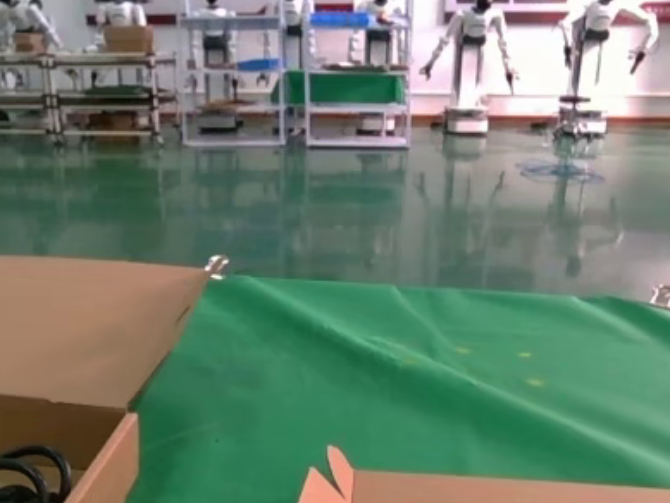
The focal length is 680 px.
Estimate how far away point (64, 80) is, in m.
5.69
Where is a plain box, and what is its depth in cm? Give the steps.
Pixel: (121, 38)
Opposite edges: (104, 40), (152, 40)
Size in the image = 152 − 104 = 48 px
Physical size ≈ 38.7 cm
Depth = focal length × physical size ÷ size in the image = 680 × 38.7 ÷ 48 = 548.3 cm
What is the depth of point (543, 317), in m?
0.71
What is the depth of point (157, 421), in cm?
53.6
